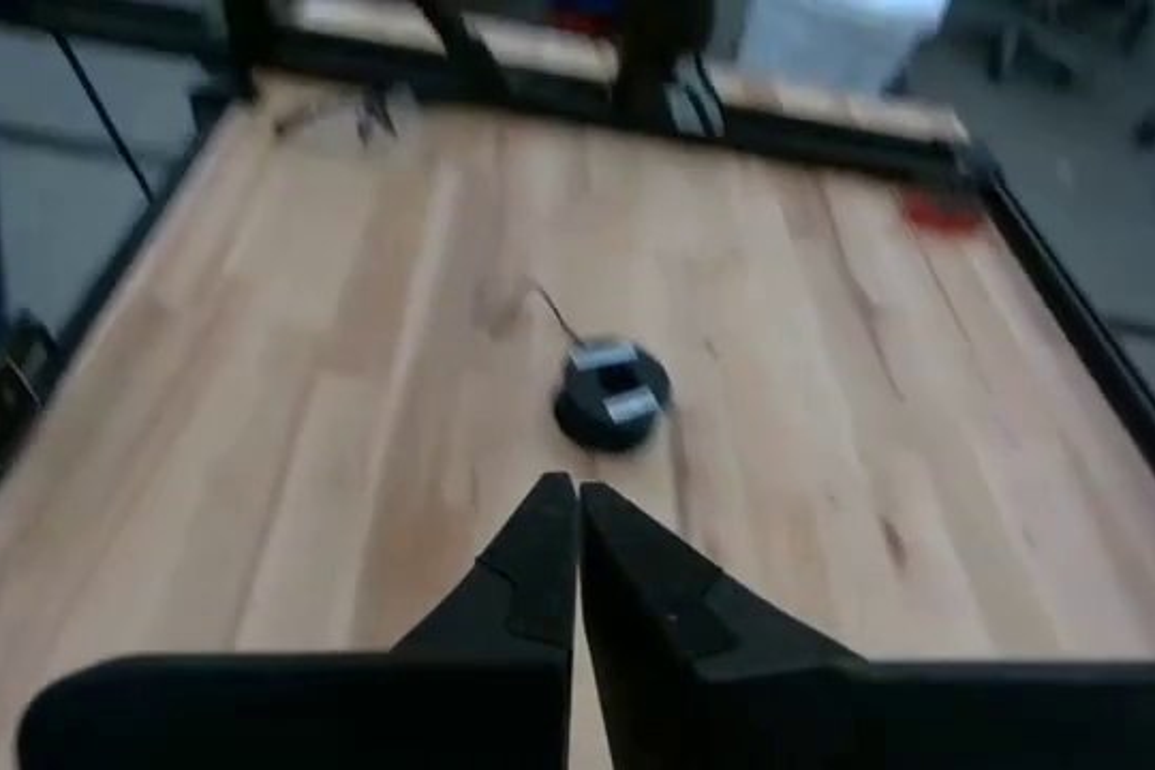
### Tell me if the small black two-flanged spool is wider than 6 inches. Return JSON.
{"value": false}

